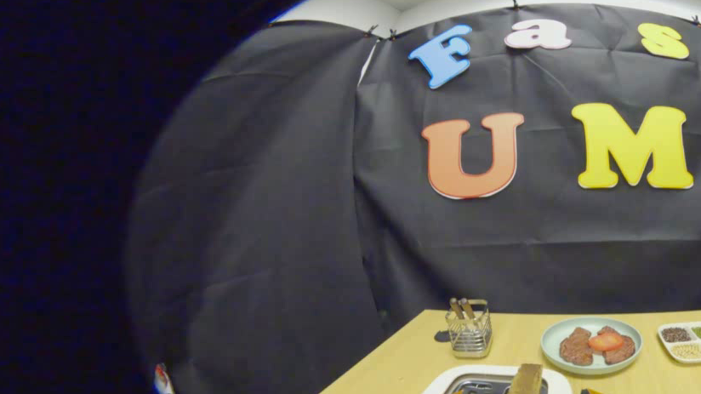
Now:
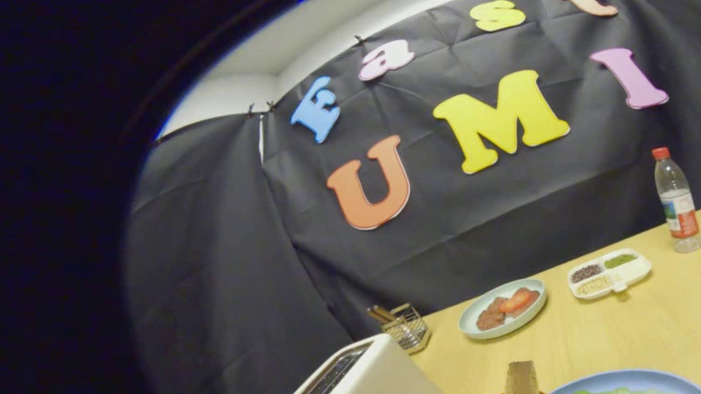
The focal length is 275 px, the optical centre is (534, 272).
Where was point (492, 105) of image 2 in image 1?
[633, 128]
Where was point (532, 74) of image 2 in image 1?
[681, 116]
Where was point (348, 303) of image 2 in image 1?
[386, 262]
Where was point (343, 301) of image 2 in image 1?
[381, 258]
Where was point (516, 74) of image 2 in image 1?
[667, 109]
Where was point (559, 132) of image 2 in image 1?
[683, 183]
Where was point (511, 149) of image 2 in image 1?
[633, 181]
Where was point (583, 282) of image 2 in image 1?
[676, 344]
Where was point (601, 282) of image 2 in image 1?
[694, 350]
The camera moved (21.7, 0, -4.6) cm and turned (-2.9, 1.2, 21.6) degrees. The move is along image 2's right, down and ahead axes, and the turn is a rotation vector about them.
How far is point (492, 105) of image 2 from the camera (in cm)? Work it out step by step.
In image 1: (633, 128)
Lens distortion: too large to triangulate
Depth ≈ 71.4 cm
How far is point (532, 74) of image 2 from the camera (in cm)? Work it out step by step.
In image 1: (681, 116)
Lens distortion: too large to triangulate
Depth ≈ 66.7 cm
